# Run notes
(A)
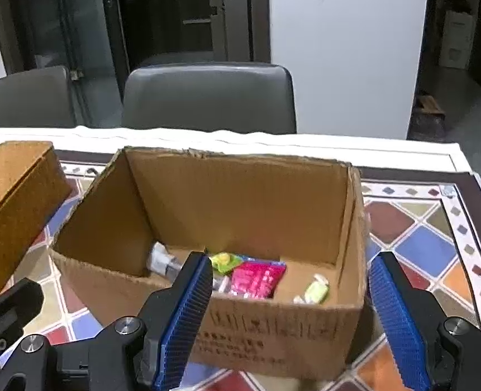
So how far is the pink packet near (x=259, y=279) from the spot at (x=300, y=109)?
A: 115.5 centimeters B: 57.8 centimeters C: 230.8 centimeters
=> A
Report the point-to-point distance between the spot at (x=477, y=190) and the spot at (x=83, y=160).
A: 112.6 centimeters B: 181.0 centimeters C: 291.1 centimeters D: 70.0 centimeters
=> D
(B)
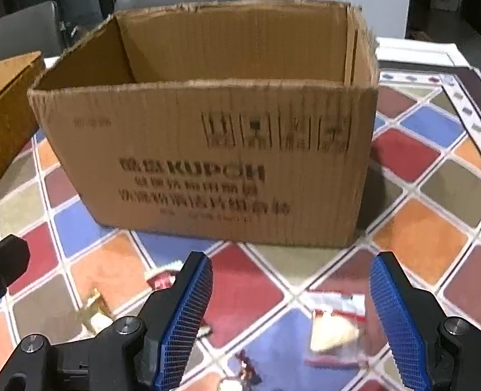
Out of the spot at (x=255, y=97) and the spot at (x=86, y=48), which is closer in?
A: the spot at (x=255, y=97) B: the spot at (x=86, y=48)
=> A
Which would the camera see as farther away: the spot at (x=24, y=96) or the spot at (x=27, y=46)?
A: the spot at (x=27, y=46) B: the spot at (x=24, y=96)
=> A
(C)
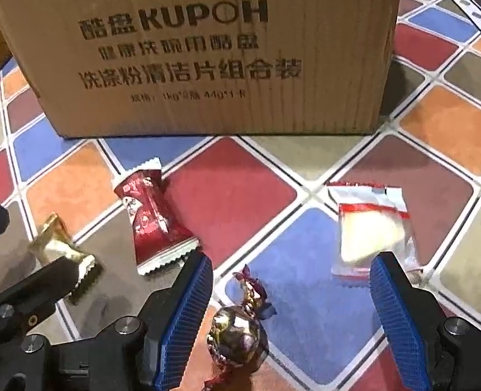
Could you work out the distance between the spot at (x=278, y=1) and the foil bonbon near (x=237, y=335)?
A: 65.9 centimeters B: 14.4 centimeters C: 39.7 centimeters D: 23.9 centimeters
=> B
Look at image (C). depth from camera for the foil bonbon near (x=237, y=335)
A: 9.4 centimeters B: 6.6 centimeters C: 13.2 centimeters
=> C
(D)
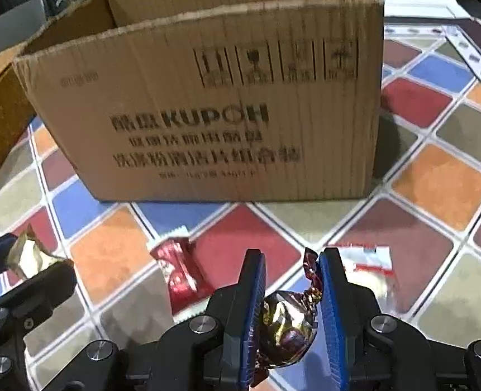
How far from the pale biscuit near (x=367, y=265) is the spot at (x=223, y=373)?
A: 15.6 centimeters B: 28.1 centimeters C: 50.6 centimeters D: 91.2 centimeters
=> A
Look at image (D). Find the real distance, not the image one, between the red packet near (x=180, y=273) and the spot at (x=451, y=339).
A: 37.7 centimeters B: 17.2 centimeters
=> B
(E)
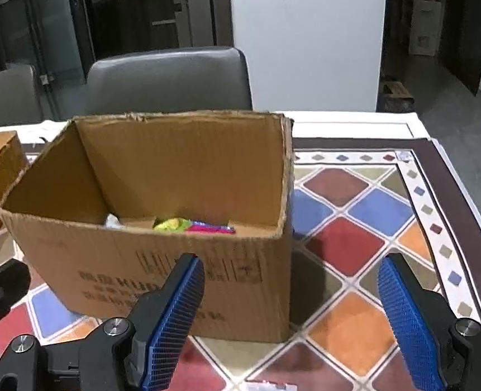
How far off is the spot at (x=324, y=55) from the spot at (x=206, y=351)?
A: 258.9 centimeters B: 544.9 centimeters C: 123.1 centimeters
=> C
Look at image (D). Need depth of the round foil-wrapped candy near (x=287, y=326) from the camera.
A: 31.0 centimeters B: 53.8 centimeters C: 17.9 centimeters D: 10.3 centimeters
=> D
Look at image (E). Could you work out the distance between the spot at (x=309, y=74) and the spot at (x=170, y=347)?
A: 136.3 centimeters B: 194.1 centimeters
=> A
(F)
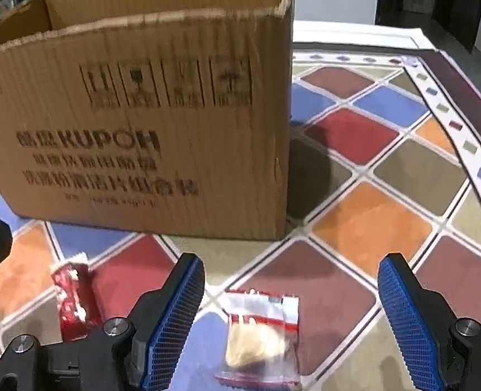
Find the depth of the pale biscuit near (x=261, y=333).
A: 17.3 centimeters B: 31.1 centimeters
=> A
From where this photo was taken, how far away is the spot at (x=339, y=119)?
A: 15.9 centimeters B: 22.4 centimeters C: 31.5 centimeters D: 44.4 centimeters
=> C
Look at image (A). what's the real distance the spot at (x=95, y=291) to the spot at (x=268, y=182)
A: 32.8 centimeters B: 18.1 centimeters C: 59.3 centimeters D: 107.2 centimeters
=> B
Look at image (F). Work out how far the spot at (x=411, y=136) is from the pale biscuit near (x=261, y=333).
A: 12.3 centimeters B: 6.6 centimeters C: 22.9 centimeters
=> C
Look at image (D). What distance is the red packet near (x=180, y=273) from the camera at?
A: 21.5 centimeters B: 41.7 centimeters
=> A
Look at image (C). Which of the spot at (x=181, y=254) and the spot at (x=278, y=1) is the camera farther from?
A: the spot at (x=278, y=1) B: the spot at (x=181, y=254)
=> B
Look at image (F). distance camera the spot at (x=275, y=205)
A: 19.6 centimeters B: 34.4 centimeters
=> A
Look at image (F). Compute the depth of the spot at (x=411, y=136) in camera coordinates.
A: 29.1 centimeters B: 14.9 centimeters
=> A
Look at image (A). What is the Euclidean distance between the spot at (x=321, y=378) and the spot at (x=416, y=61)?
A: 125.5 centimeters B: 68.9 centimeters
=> A
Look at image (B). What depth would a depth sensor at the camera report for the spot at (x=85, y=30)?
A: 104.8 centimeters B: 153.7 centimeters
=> B
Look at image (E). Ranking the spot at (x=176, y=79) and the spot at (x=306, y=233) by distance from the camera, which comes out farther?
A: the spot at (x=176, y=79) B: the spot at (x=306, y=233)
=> A
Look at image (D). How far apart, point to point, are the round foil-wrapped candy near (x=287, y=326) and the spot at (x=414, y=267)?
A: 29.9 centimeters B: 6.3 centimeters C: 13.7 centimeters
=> C
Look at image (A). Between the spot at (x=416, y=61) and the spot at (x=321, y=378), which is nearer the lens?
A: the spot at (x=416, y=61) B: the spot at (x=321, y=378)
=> B
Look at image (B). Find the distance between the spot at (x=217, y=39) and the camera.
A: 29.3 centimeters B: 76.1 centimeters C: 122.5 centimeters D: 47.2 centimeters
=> A
